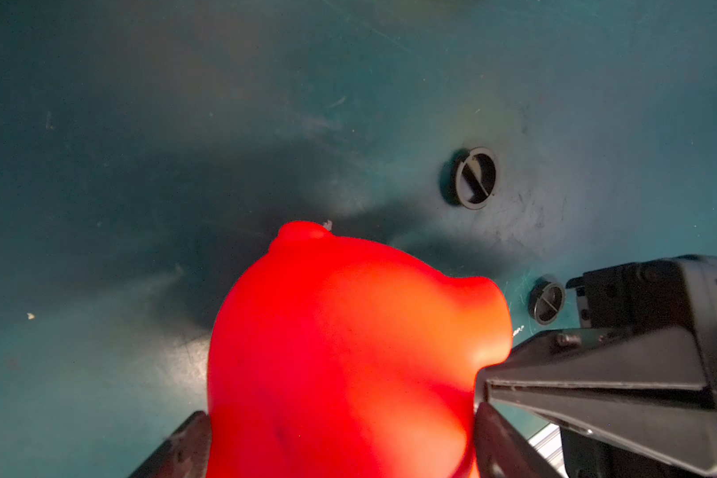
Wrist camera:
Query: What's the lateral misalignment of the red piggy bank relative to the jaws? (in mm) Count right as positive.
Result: 4
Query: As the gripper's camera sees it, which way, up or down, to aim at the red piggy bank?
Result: up
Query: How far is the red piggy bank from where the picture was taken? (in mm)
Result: 87
